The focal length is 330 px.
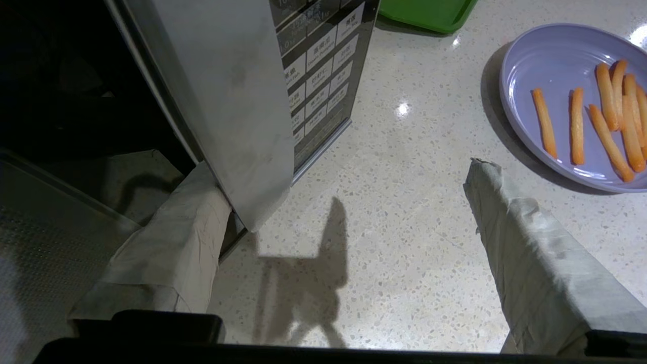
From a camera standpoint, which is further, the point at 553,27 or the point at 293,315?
the point at 553,27

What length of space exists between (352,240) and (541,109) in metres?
0.24

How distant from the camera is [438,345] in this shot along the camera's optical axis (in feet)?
0.81

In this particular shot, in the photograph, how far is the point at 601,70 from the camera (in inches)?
13.44

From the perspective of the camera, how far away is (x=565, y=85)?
0.34 m

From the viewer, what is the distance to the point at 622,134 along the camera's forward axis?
318 mm

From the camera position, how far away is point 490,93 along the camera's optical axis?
34.6 centimetres

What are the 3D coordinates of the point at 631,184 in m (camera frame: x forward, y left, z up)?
(0.300, -0.290, 0.000)

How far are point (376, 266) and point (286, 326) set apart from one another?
86mm

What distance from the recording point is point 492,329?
0.844 ft

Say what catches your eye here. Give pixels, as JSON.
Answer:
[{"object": "microwave", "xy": [228, 101]}]

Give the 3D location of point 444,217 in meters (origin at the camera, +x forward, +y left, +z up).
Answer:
(0.289, -0.108, -0.030)

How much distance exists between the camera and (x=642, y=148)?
311 millimetres

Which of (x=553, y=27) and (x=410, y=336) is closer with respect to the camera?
(x=410, y=336)

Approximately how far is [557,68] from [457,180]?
186 millimetres

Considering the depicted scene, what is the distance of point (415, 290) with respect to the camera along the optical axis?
26.2 centimetres

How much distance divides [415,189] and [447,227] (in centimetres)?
4.3
